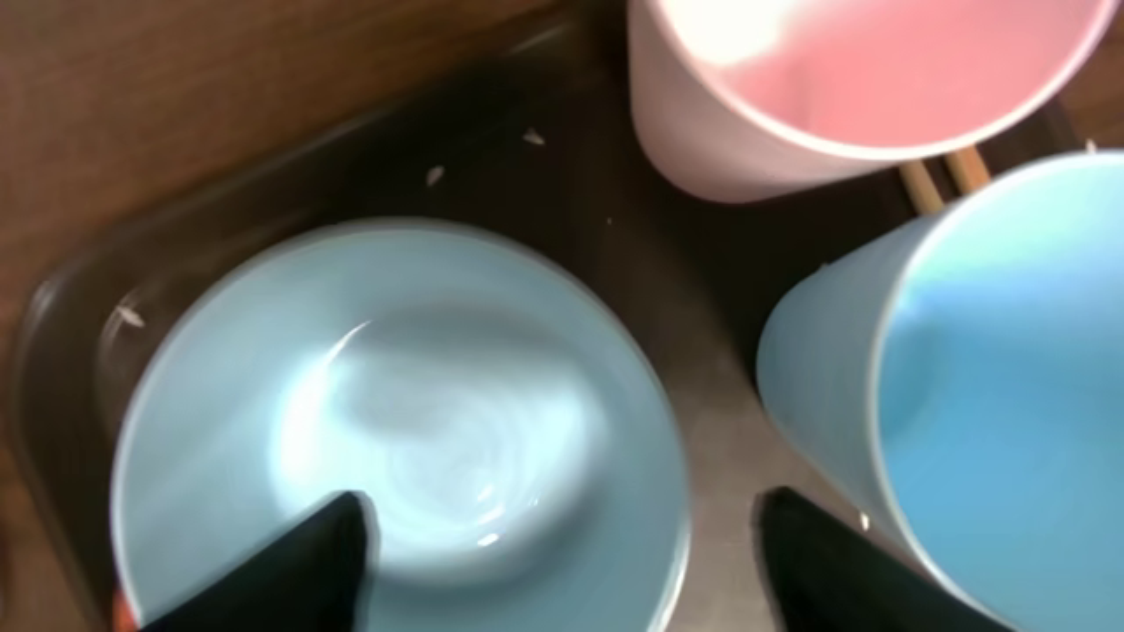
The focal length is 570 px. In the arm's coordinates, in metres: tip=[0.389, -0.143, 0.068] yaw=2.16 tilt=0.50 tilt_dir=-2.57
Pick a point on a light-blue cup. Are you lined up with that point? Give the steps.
Light-blue cup: pixel (942, 353)
Where the gripper would land: (560, 443)
Gap right in the image ≈ 0.105 m
Gap up in the image ≈ 0.027 m
Image right, in the arm's axes = (cos(yaw), sin(yaw)) = (cos(2.16), sin(2.16)) = (-0.556, 0.831)
Image up, in the arm's axes = (-sin(yaw), cos(yaw)) = (-0.831, -0.556)
Move = gap right × image right + gap up × image up = 0.105 × (-0.556, 0.831) + 0.027 × (-0.831, -0.556) = (-0.081, 0.072) m
Target = tip + move = (0.389, -0.143) + (-0.081, 0.072) = (0.308, -0.071) m
Distance to move = √((-0.081)² + 0.072²) = 0.108 m
Lined up (within 0.02 m)? 0.108 ≥ 0.02, so no
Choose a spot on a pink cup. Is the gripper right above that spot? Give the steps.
Pink cup: pixel (798, 93)
Where the gripper would land: (560, 443)
Gap right in the image ≈ 0.068 m
Gap up in the image ≈ 0.103 m
Image right, in the arm's axes = (cos(yaw), sin(yaw)) = (cos(2.16), sin(2.16)) = (-0.556, 0.831)
Image up, in the arm's axes = (-sin(yaw), cos(yaw)) = (-0.831, -0.556)
Move = gap right × image right + gap up × image up = 0.068 × (-0.556, 0.831) + 0.103 × (-0.831, -0.556) = (-0.123, -0.001) m
Target = tip + move = (0.389, -0.143) + (-0.123, -0.001) = (0.266, -0.144) m
Distance to move = √((-0.123)² + (-0.001)²) = 0.123 m
Lined up (within 0.02 m)? 0.123 ≥ 0.02, so no
